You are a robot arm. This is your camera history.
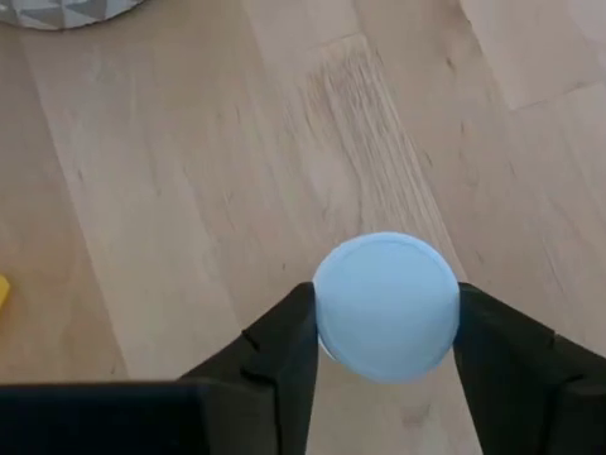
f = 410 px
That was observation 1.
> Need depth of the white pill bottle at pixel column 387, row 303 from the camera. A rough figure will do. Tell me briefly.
Close to 10 cm.
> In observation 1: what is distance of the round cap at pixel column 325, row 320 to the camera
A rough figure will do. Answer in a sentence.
It's 10 cm away.
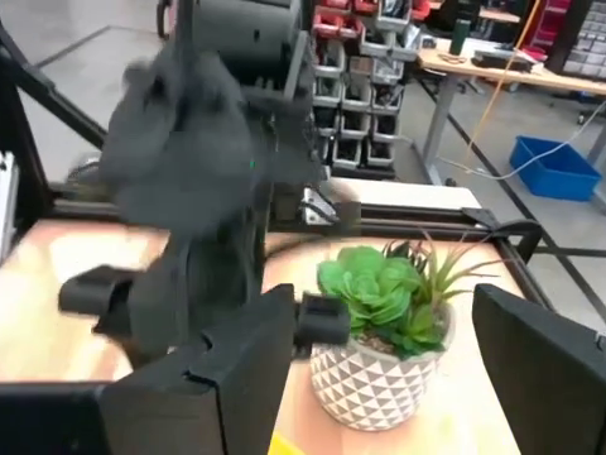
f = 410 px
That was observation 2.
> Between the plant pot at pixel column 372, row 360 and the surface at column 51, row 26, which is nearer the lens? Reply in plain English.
The plant pot at pixel column 372, row 360, by the look of it.
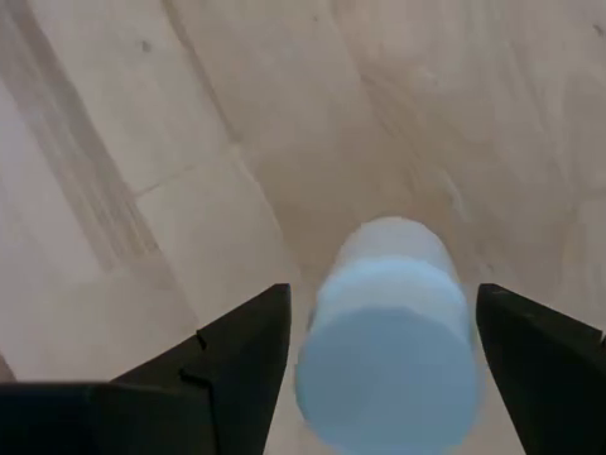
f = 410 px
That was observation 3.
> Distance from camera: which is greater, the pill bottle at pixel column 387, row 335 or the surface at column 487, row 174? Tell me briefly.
the surface at column 487, row 174
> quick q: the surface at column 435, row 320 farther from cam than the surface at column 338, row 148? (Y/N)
N
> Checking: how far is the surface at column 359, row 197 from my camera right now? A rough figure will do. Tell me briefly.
Approximately 14 cm.
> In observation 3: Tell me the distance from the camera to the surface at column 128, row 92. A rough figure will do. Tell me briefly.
15 cm.
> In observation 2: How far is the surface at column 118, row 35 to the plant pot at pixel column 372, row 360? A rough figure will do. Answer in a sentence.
It's about 493 cm.
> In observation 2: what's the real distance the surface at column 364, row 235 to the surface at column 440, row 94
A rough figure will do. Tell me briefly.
About 215 cm.
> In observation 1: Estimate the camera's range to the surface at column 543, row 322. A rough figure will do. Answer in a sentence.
It's about 16 cm away.
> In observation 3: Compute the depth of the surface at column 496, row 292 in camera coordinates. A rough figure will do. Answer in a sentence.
The surface at column 496, row 292 sits about 9 cm away.
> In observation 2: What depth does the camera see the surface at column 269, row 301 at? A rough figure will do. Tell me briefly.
9 cm.
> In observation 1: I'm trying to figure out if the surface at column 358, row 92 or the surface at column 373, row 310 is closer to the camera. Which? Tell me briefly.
the surface at column 373, row 310
